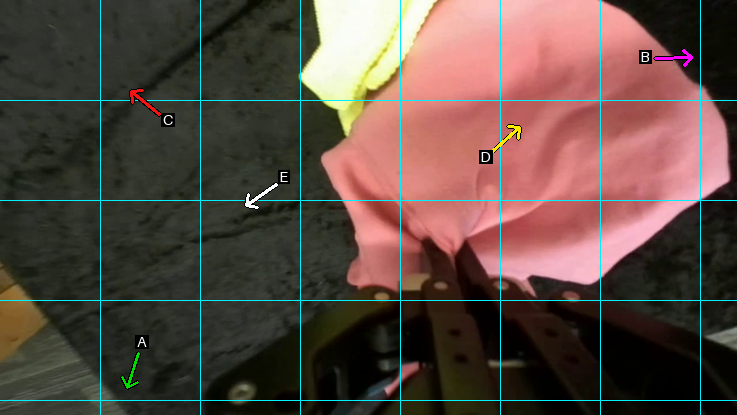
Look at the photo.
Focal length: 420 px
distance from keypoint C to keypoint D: 25.6 cm
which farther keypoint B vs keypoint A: keypoint A
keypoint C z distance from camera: 28.6 cm
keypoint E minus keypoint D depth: 14.8 cm
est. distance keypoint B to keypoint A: 50.2 cm
